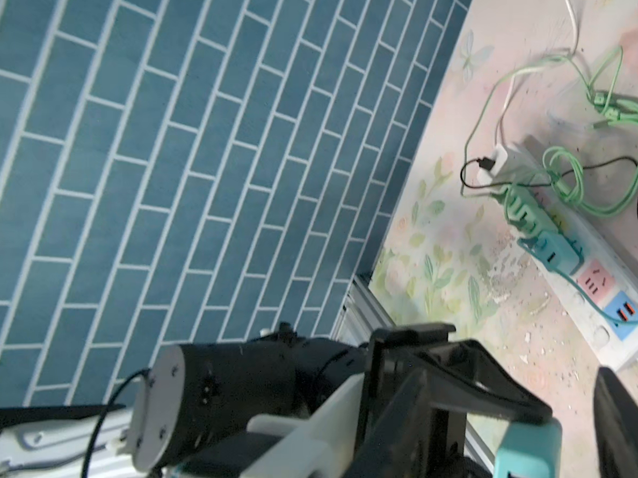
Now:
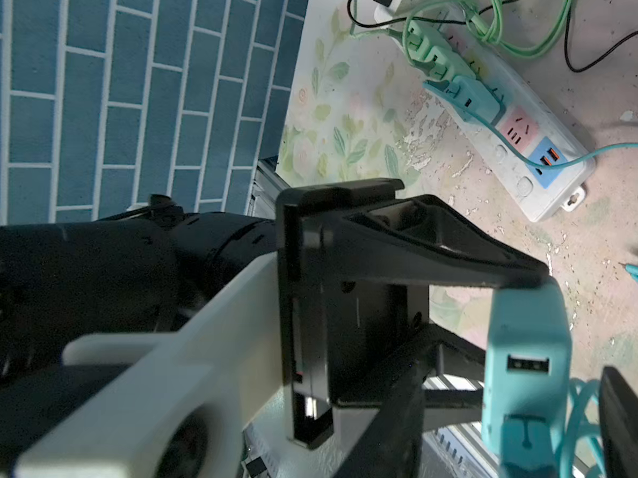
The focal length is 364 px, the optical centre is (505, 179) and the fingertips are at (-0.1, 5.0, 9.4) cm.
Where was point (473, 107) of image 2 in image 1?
[556, 261]
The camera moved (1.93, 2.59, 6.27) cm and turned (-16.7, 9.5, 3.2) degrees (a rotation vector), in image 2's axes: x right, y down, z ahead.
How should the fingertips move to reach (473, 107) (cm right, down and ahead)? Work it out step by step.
In image 1: (556, 261)
Lens distortion: small, but non-square pixels can throw off triangulation
Estimated depth ≈ 33.2 cm
Right of the camera ≈ -2.9 cm
Down from the camera ≈ -6.2 cm
From the fingertips = (right, down, depth) - fingertips = (-2.9, -6.2, 33.2) - (-0.1, 5.0, 9.4) = (-2.8, -11.2, 23.8) cm
Between the fingers? no
